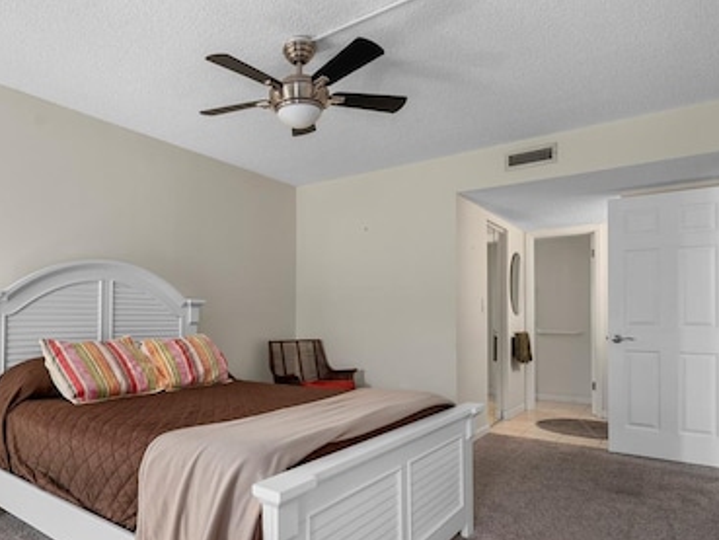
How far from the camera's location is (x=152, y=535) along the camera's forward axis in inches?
58.3

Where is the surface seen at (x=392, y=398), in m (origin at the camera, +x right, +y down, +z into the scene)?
(0.14, 0.63, 2.52)

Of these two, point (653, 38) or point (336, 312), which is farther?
point (336, 312)

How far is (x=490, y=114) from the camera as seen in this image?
3740 mm

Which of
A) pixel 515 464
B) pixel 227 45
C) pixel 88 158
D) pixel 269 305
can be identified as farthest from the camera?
pixel 269 305

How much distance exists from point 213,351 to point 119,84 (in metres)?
1.75

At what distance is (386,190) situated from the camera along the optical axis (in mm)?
4912

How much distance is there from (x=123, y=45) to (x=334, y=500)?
2.34 metres

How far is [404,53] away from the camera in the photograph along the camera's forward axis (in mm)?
2810

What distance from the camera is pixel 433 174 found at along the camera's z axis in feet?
15.4

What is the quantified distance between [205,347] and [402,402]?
1493mm

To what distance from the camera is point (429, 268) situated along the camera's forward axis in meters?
4.65

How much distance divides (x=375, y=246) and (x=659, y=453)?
2.72m

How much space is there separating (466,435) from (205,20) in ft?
7.78

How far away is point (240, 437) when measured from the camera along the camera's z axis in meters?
1.62

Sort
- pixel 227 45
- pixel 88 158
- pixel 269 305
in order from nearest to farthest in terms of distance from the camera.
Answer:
pixel 227 45
pixel 88 158
pixel 269 305

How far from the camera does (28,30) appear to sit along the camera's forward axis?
2275mm

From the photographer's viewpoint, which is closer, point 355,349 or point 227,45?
point 227,45

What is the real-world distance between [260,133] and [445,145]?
1479mm

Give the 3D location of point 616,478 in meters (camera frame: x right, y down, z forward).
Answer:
(1.67, 1.42, 3.76)

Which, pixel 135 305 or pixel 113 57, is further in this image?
pixel 135 305

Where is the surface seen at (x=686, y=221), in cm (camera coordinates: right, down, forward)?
(235, -34, 441)

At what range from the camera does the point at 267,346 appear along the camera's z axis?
15.7 feet
